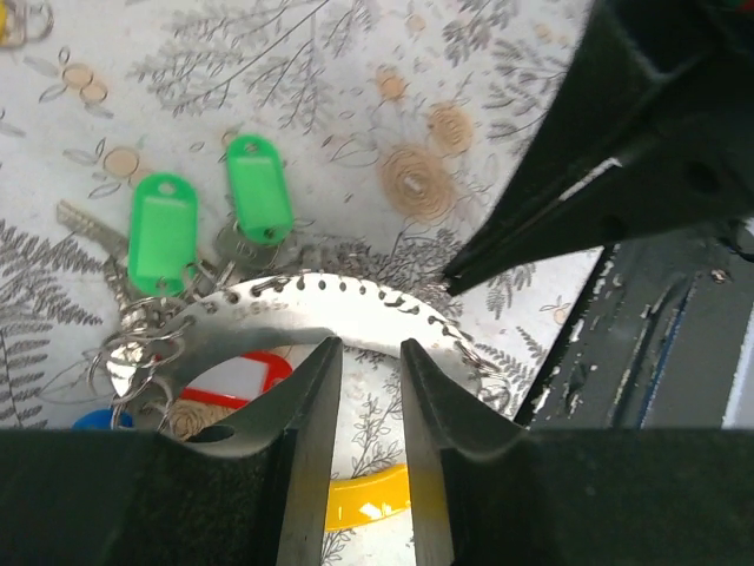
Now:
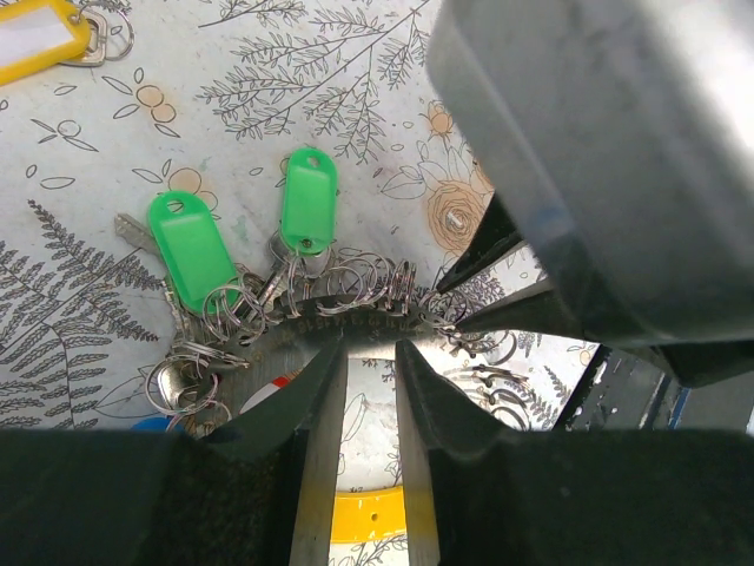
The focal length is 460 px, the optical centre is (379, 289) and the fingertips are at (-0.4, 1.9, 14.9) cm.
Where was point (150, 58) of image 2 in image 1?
[75, 37]
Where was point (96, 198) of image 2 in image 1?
[26, 183]
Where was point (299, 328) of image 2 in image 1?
[254, 309]
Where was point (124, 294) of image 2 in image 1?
[62, 278]
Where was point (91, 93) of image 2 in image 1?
[13, 75]
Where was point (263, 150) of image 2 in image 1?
[203, 125]
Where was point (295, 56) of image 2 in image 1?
[232, 27]
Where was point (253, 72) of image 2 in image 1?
[188, 46]
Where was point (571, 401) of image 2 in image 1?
[548, 361]
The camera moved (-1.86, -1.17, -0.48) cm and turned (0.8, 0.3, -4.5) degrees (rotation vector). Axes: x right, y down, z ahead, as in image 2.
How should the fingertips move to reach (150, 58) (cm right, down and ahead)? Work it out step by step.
In image 1: (75, 37)
Lens distortion: small
With the camera's turn undone = (75, 37) rotated by (-0.8, -0.3, 4.5) degrees = (94, 21)
Parallax in x = 94 - 150 = -56 px
Pixels from centre = 94 - 379 = -285 px
Depth = (focal length · move right - pixels from centre · move ahead) / parallax = (460 · (-1.86) - (-285) · (-0.48)) / (-56) = (-855.6 - 136.8) / (-56) = -992.4 / (-56) = 17.7 cm
Right of the camera ≈ -9.0 cm
Down from the camera ≈ -9.0 cm
Offset = (right, down, depth) - fingertips = (-9.0, -9.0, 17.7) - (-0.4, 1.9, 14.9) = (-8.6, -10.9, 2.8) cm
Between the fingers? no
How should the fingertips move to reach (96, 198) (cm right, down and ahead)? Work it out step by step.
In image 1: (26, 183)
Lens distortion: small
With the camera's turn undone = (26, 183) rotated by (-0.8, -0.3, 4.5) degrees = (33, 162)
Parallax in x = 33 - 96 = -63 px
Pixels from centre = 33 - 379 = -346 px
Depth = (focal length · move right - pixels from centre · move ahead) / parallax = (460 · (-1.86) - (-346) · (-0.48)) / (-63) = (-855.6 - 166.08) / (-63) = -1021.68 / (-63) = 16.2 cm
Right of the camera = (x - centre x) · depth / focal length = (96 - 379) · 16.2 / 460 = -10.0 cm
Down from the camera = (y - centre y) · depth / focal length = (198 - 289) · 16.2 / 460 = -3.2 cm
Offset = (right, down, depth) - fingertips = (-10.0, -3.2, 16.2) - (-0.4, 1.9, 14.9) = (-9.6, -5.1, 1.3) cm
Between the fingers? no
